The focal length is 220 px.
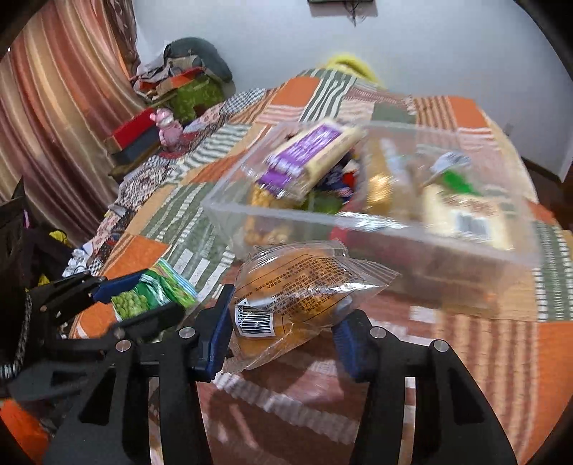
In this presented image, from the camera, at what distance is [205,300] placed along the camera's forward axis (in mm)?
202

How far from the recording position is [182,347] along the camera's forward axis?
0.07 m

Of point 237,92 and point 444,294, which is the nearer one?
point 444,294

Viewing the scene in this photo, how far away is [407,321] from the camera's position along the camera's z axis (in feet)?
0.43

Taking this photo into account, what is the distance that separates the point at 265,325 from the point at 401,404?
6.4 centimetres

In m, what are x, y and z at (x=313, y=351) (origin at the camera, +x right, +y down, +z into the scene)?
(0.022, 0.078, 0.135)

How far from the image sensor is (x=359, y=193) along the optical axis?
132 millimetres

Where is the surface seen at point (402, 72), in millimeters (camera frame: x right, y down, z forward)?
(782, -1053, 947)

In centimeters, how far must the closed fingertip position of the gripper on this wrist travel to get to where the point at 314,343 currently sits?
4.4

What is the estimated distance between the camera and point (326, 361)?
0.13 metres

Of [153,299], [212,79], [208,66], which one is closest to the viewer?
[153,299]

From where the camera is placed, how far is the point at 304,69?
119.7 cm

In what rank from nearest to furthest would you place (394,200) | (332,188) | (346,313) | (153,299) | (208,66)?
(346,313) → (394,200) → (153,299) → (332,188) → (208,66)

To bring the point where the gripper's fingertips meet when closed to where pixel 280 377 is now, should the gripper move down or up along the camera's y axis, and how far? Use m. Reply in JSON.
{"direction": "down", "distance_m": 0.058}

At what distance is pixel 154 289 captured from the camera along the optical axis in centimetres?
13.7

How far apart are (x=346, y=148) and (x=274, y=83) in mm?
1589

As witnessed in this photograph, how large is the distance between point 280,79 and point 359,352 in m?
1.73

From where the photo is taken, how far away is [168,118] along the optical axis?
0.84 m

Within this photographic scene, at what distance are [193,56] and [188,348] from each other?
6.000 ft

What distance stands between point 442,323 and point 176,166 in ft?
2.51

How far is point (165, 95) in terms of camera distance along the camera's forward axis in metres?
1.17

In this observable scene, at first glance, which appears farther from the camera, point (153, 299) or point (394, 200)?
point (153, 299)

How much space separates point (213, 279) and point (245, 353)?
137 mm

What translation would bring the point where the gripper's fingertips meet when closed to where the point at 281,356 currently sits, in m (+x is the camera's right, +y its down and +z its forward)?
(0.000, 0.046, 0.008)

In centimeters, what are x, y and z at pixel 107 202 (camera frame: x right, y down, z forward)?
(-129.8, -26.4, 128.5)

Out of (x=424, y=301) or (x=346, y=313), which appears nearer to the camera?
(x=346, y=313)

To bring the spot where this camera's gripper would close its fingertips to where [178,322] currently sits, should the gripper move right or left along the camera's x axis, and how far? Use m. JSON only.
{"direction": "left", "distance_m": 0.068}
